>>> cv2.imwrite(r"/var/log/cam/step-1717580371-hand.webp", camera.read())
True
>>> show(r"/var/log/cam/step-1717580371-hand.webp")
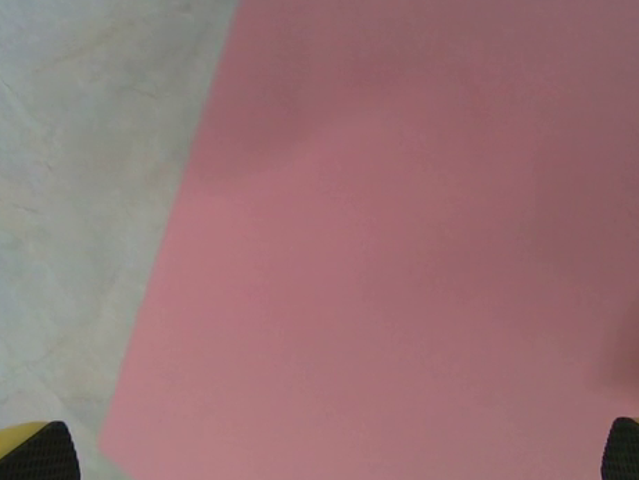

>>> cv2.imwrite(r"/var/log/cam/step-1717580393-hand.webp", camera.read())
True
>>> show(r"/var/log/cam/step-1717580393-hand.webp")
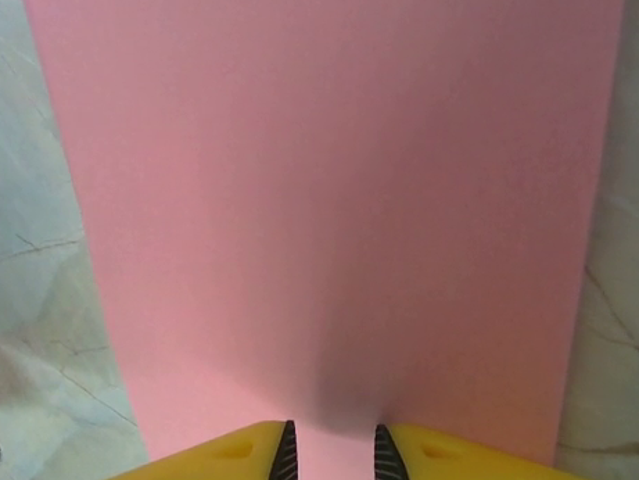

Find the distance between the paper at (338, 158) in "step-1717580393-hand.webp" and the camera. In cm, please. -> roughly 7.4 centimeters
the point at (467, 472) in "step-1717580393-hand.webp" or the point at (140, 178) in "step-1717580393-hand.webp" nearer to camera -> the point at (467, 472) in "step-1717580393-hand.webp"
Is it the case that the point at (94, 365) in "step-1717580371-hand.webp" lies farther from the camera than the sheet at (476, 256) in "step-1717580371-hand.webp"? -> yes
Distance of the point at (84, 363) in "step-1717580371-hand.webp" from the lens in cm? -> roughly 17.2 centimeters
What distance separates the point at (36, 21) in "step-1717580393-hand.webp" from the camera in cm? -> roughly 9.7 centimeters
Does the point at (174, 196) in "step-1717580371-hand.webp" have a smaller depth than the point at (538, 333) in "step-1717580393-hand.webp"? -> no
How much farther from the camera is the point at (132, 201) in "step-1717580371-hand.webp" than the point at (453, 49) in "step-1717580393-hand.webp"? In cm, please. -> 8.6 centimeters
